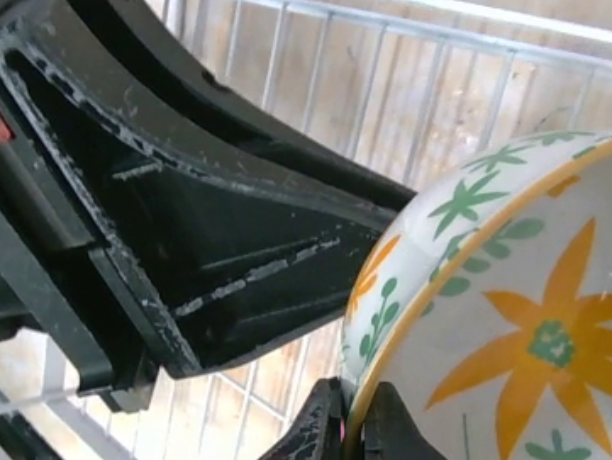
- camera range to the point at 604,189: 152 millimetres
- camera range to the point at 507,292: 164 millimetres
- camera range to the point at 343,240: 178 millimetres
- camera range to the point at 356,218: 173 millimetres
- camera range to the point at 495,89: 260 millimetres
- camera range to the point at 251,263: 181 millimetres
